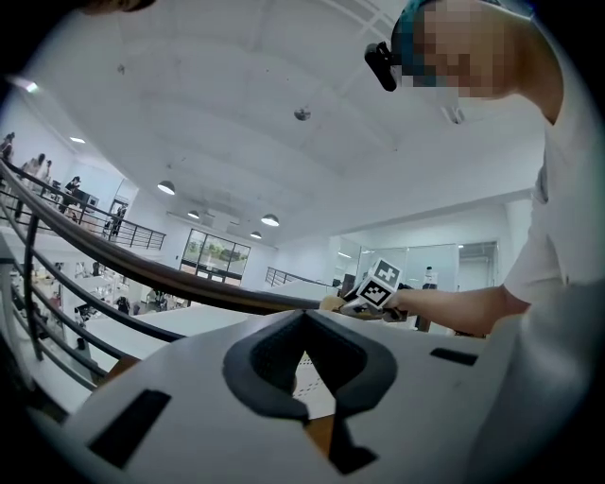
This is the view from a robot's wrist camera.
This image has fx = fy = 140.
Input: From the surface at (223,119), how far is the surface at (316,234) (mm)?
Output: Around 3611 mm.
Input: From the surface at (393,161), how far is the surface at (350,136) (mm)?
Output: Around 949 mm.
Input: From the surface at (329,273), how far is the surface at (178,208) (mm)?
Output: Around 7371 mm.
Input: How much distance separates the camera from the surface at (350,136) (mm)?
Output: Looks like 2326 mm.
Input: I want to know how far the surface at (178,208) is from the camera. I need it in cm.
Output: It's about 550.4 cm away.
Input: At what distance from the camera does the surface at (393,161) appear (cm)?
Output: Its depth is about 213.1 cm.
